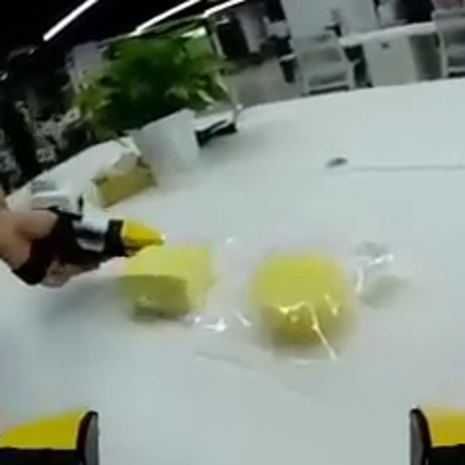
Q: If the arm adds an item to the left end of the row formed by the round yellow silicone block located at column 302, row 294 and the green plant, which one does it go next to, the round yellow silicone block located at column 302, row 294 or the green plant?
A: the green plant
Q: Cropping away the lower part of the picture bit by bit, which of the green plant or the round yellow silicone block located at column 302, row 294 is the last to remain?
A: the green plant
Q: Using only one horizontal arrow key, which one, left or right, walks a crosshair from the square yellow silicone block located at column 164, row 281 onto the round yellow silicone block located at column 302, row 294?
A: right
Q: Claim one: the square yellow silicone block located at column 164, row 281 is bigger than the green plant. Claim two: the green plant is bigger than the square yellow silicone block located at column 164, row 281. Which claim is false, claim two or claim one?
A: claim one
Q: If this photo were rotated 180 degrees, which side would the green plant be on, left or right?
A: right
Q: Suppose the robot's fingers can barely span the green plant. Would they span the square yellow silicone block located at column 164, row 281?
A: yes
